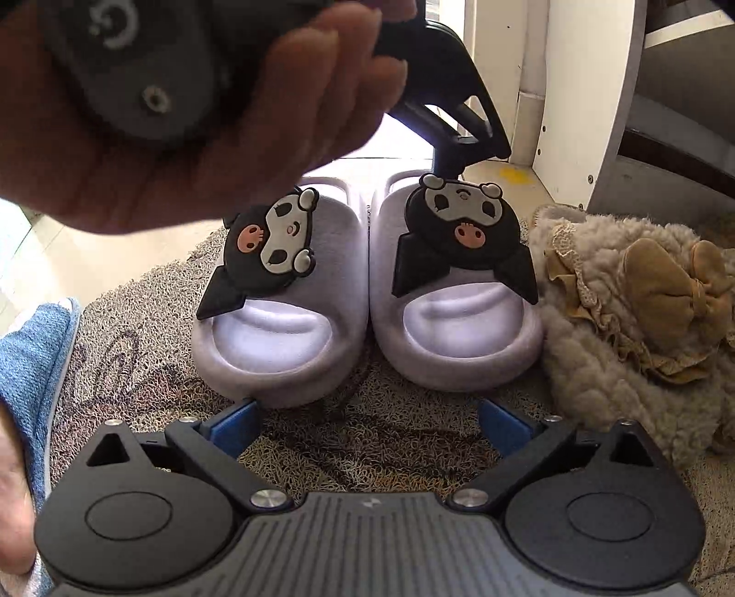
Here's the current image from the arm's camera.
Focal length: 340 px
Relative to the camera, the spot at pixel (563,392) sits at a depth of 6.0 in.
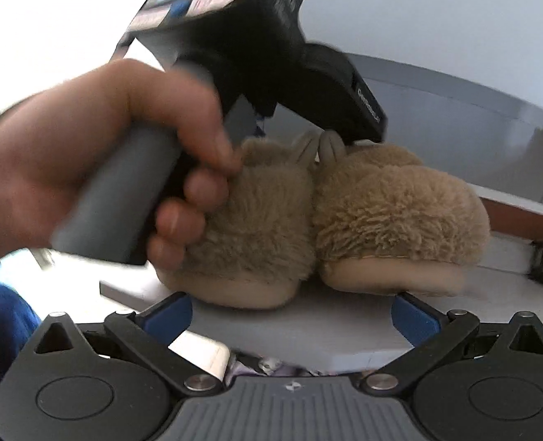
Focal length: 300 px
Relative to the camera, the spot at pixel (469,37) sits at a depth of 6.4 in.
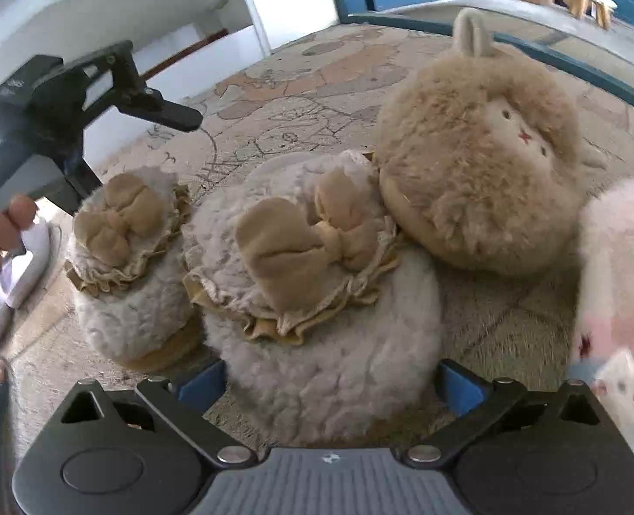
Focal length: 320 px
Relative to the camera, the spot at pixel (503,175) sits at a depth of 4.5 in.
